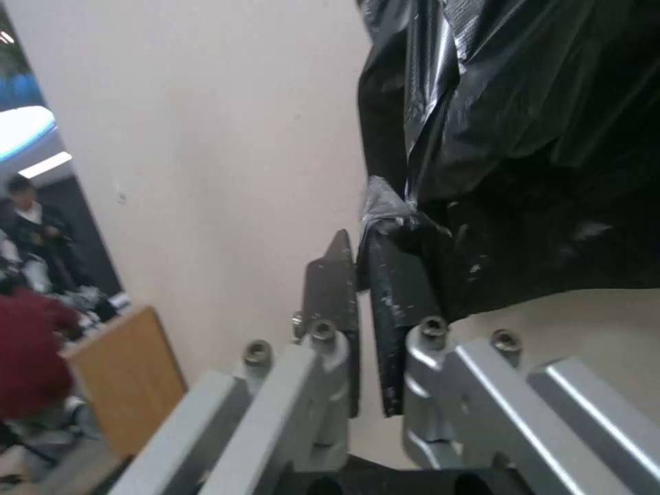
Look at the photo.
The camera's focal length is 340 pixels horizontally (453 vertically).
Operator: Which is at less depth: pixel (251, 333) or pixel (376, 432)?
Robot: Pixel (376, 432)
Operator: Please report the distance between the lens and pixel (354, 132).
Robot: 527 mm
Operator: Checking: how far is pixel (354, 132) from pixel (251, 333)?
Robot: 560 mm
